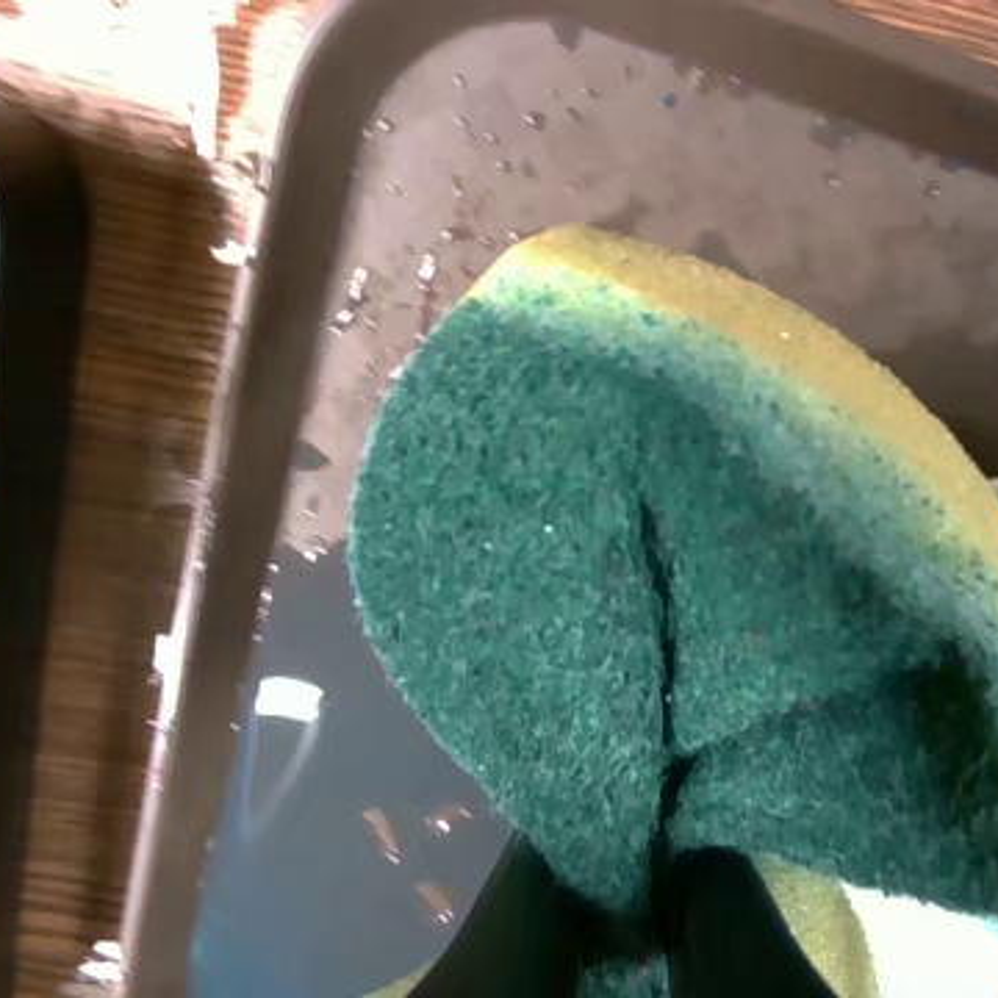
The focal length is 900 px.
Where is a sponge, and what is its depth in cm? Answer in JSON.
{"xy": [719, 625], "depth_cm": 7.6}
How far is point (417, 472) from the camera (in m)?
0.077
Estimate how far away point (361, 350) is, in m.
0.183
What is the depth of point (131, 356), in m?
0.183
